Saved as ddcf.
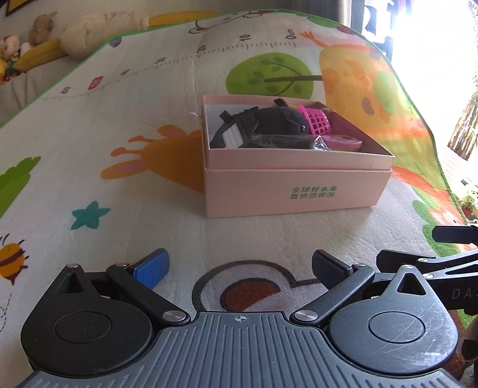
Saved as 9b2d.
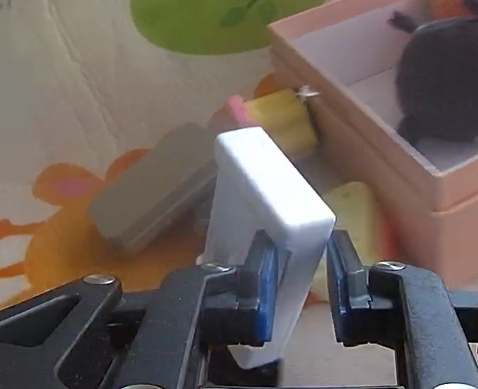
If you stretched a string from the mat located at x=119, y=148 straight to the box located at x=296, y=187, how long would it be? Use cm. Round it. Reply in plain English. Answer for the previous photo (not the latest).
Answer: roughly 27 centimeters
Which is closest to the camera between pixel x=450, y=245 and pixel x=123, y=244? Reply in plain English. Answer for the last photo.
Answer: Pixel x=450, y=245 is closer to the camera.
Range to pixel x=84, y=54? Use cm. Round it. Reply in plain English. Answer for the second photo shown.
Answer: It's 41 centimeters away.
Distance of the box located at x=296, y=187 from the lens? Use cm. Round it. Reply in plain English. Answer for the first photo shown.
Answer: I'd estimate 19 centimeters.
